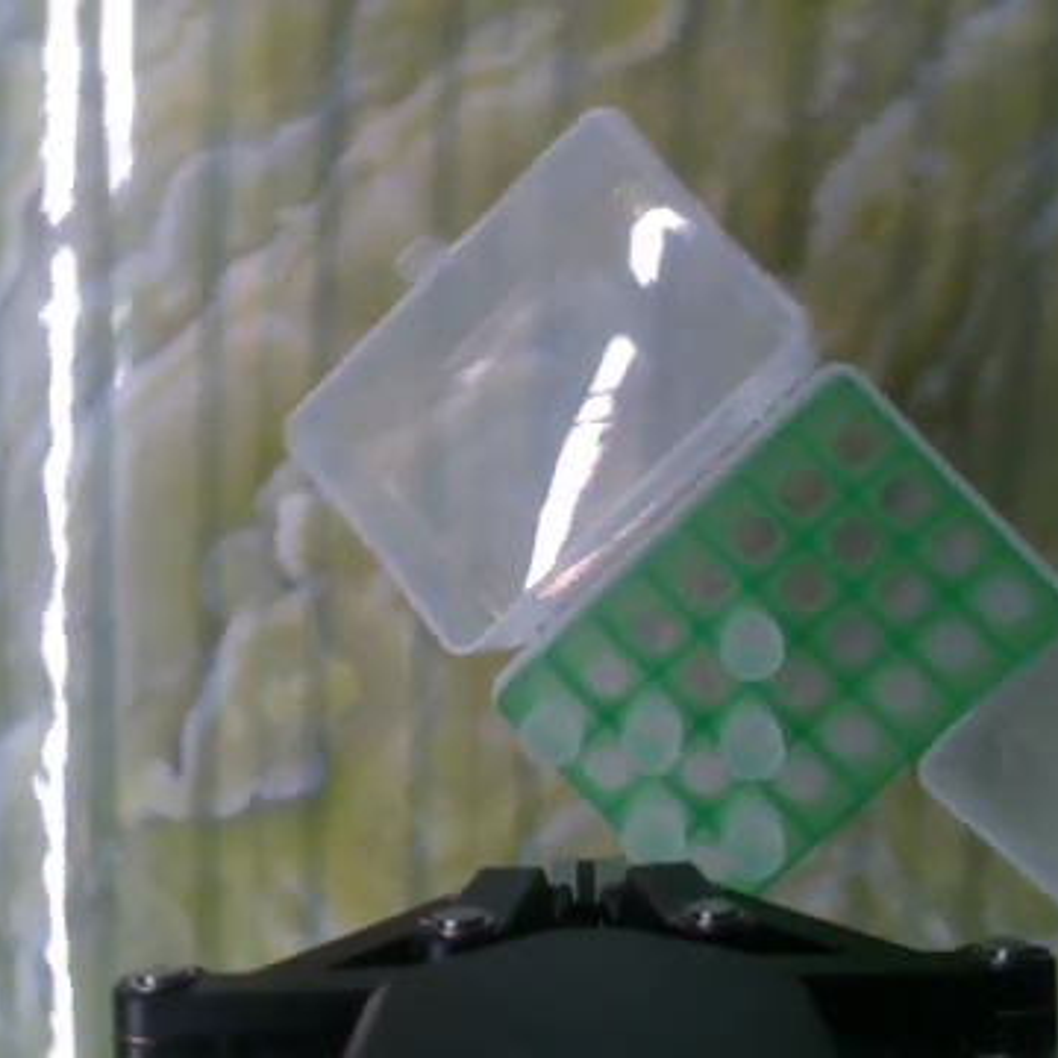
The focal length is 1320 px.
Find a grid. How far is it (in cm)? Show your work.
Position in the image: (833, 603)
Endpoints: (609, 822), (959, 486)
Size in pixels = √((959 - 609)² + (822 - 486)²) = 485 px
Actual size ≈ 11.9 cm
Depth = focal length · actual size / size in pixels = 1320 · 11.9 / 485 = 32.4 cm
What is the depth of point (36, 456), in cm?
48.0
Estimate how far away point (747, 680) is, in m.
0.32
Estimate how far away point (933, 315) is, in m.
0.44
